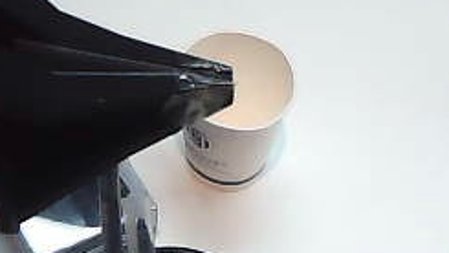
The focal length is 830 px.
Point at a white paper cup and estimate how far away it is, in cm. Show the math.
Position in the image: (233, 142)
Endpoints: (236, 186), (240, 34)
Apparent size = √((240 − 236)² + (186 − 34)²) = 152 px
True size ≈ 9.6 cm
Distance from the camera = focal length × true size ÷ apparent size = 830 × 9.6 ÷ 152 = 52.4 cm
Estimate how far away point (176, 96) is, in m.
0.267
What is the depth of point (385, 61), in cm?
62.3
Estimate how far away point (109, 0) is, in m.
0.624
